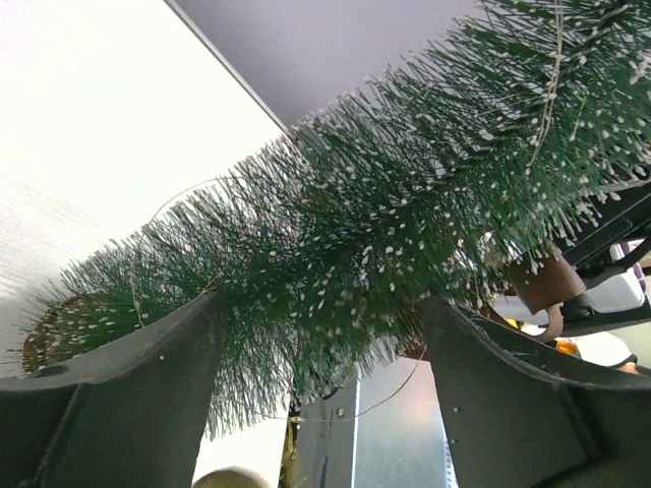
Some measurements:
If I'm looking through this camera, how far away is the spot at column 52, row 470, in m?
approximately 0.06 meters
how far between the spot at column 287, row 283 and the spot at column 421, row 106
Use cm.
approximately 8 centimeters
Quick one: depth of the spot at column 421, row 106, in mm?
approximately 143 millimeters
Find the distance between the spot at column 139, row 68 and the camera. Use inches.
approximately 16 inches
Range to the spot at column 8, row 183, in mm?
approximately 280 millimeters
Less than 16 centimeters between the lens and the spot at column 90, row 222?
no
